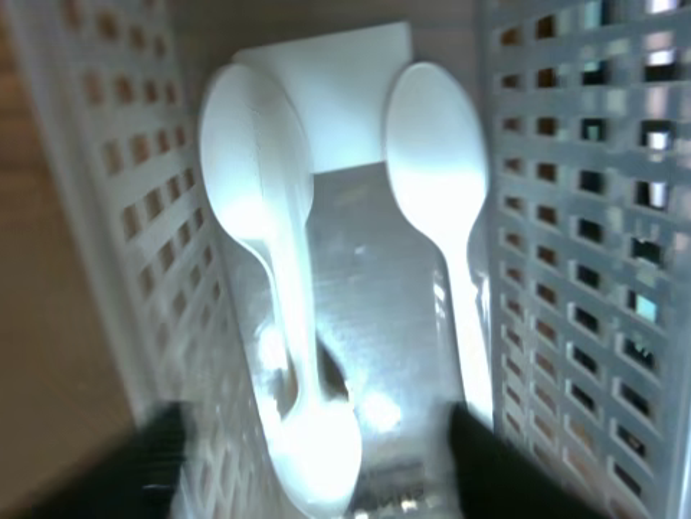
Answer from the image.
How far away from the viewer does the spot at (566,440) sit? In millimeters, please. 163 millimeters
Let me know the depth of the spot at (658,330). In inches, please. 4.6 inches
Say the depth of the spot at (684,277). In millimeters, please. 109 millimeters
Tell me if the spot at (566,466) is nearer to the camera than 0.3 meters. yes
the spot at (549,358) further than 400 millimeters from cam no
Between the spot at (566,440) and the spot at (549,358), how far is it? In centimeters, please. 2.8 centimeters
